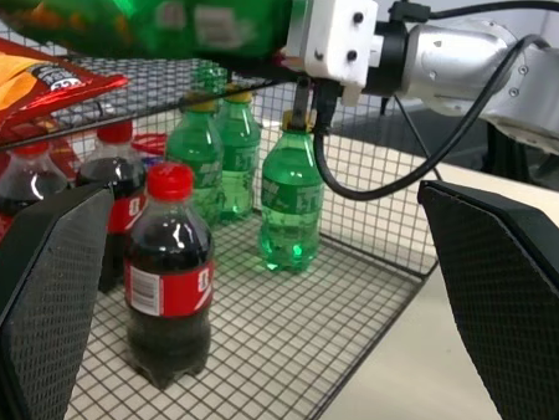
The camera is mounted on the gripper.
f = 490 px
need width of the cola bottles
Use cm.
5.7

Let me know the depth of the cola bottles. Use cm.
30.2

